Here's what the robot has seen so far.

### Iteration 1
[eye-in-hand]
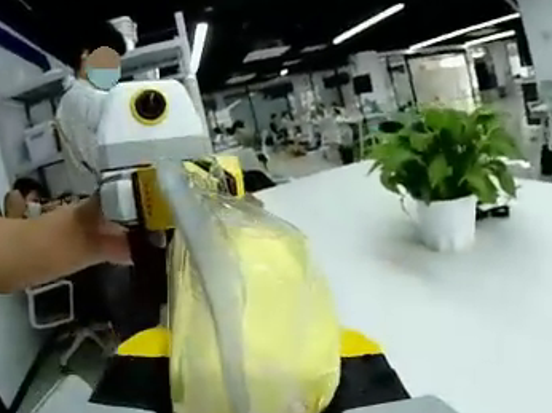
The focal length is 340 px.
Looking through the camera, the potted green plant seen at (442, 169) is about 59.8 cm away.
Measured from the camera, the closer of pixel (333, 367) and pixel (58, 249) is pixel (333, 367).

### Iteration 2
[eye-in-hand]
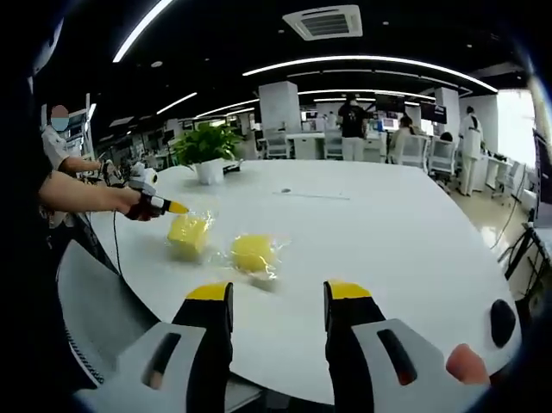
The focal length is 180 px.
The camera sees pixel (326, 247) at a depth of 37.4 cm.

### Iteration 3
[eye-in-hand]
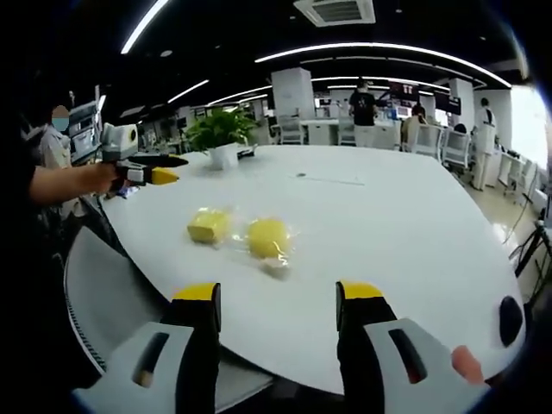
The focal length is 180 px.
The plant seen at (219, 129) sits 78.2 cm from the camera.
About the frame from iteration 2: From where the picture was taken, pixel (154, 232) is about 49.9 cm away.
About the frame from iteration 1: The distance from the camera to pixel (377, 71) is 542.8 cm.
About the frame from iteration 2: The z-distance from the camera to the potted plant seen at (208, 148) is 80.6 cm.
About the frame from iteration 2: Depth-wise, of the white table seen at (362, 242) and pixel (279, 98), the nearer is the white table seen at (362, 242).
